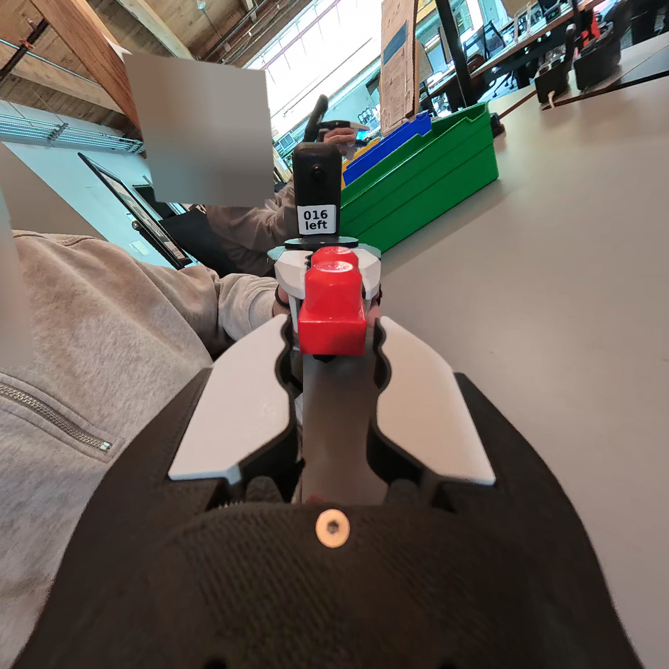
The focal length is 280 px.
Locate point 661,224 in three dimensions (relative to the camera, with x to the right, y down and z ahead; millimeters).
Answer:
(237, -80, 203)

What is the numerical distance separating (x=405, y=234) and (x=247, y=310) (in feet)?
0.925

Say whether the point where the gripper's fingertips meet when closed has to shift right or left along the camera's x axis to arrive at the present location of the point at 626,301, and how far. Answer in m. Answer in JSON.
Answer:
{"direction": "right", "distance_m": 0.184}

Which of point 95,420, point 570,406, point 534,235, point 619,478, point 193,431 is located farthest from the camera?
point 534,235

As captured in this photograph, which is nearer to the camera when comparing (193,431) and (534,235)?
(193,431)

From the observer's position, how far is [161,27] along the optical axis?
3475mm

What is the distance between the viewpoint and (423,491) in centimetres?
6.6

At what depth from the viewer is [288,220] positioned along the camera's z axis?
2.896ft

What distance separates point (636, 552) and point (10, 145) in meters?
5.089

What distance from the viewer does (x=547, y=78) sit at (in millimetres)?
548

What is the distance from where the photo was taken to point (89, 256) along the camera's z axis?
31.5 centimetres

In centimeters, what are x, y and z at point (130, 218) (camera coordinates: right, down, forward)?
(-305.6, -174.4, 421.2)

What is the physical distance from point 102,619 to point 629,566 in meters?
0.162

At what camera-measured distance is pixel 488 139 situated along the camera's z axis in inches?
15.57

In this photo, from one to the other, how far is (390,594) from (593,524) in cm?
12.9

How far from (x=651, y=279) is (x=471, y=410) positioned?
0.197 meters

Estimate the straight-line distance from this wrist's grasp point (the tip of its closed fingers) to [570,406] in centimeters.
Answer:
13.7

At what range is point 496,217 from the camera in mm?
348

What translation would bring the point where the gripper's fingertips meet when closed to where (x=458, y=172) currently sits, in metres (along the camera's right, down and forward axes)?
(0.184, -0.233, 0.270)

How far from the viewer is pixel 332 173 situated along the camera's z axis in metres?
0.258

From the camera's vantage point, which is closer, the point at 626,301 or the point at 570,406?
the point at 570,406

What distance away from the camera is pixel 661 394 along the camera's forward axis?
0.134 m

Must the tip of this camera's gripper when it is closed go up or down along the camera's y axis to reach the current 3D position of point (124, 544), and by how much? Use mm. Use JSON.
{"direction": "down", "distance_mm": 45}

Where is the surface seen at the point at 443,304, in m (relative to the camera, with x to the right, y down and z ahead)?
(0.110, -0.031, 0.282)

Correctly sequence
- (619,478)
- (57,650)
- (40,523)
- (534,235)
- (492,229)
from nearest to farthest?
(57,650)
(619,478)
(40,523)
(534,235)
(492,229)

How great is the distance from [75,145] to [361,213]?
559.6cm

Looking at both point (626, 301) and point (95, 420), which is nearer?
point (626, 301)
